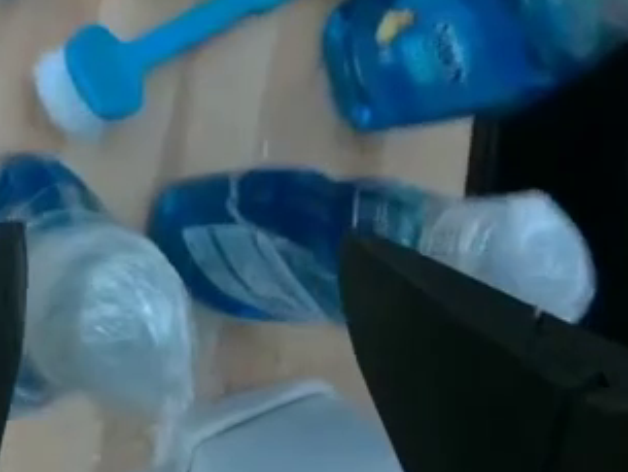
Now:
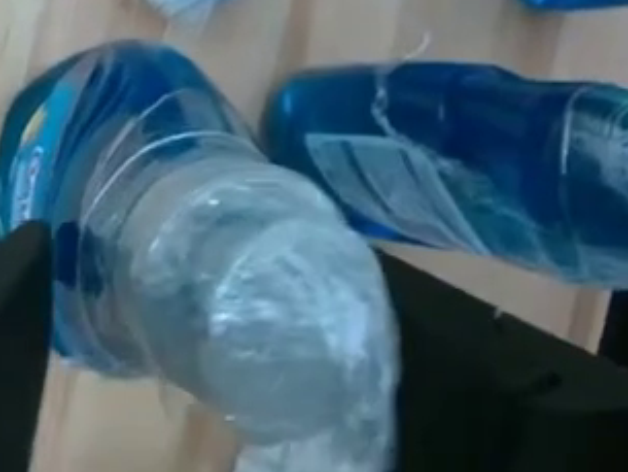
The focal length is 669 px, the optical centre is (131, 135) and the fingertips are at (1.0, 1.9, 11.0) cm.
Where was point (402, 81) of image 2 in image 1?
[248, 182]
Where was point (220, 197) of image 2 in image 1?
[84, 247]
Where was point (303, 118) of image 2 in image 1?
[180, 216]
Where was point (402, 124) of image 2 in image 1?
[249, 214]
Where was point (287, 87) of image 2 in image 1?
[166, 192]
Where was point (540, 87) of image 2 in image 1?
[337, 183]
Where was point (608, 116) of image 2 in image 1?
[379, 201]
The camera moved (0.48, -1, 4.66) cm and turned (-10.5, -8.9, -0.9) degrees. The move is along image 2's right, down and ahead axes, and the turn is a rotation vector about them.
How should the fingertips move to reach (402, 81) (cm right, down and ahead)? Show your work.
Same point in image 1: (248, 182)
Lens distortion: small
Corrected for the turn = (248, 182) rotated by (10.5, 8.9, 0.9) degrees = (360, 61)
Parallax in x = 360 − 402 = -42 px
Pixels from centre = 360 − 131 = 229 px
Depth = (focal length × move right − pixels from centre × move ahead) / parallax = (669 × 0.48 − 229 × 4.66) / (-42) = (321.12 − 1067.14) / (-42) = -746.02 / (-42) = 17.8 cm
Right of the camera = (x − centre x) × depth / focal length = (402 − 131) × 17.8 / 669 = 7.2 cm
Down from the camera = (y − centre y) × depth / focal length = (81 − 135) × 17.8 / 669 = -1.4 cm
From the fingertips = (right, down, depth) − fingertips = (7.2, -1.4, 17.8) − (1.0, 1.9, 11.0) = (6.2, -3.3, 6.8) cm
Is that point where the fingertips would close? no
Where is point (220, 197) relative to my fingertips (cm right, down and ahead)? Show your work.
Same point in image 1: (84, 247)
Lens distortion: small
Corrected for the turn = (84, 247) rotated by (10.5, 8.9, 0.9) degrees = (188, 123)
Parallax in y = 123 − 197 = -74 px
Pixels from centre = 123 − 135 = -12 px
Depth = (focal length × move down − pixels from centre × move ahead) / parallax = (669 × (-1) − (-12) × 4.66) / (-74) = (-669 − (-55.92)) / (-74) = -613.08 / (-74) = 8.3 cm
Right of the camera = (x − centre x) × depth / focal length = (220 − 131) × 8.3 / 669 = 1.1 cm
Down from the camera = (y − centre y) × depth / focal length = (197 − 135) × 8.3 / 669 = 0.8 cm
From the fingertips = (right, down, depth) − fingertips = (1.1, 0.8, 8.3) − (1.0, 1.9, 11.0) = (0.1, -1.1, -2.7) cm
Is that point where the fingertips would close? no
